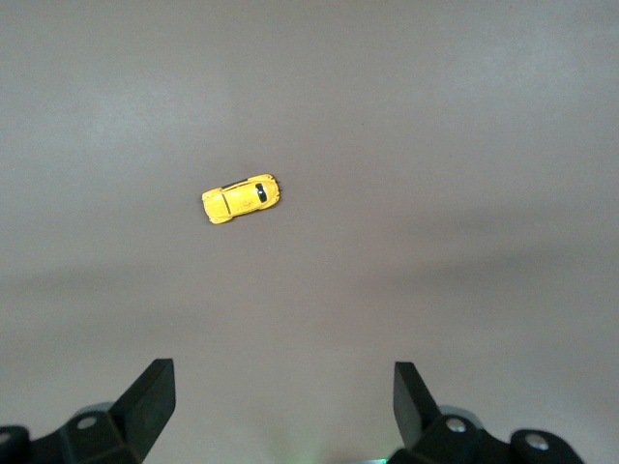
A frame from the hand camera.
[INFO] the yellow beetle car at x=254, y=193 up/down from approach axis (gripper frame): 2.9 inches up
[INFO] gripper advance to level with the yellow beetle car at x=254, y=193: 13.6 inches
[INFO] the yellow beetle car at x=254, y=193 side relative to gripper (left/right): Left
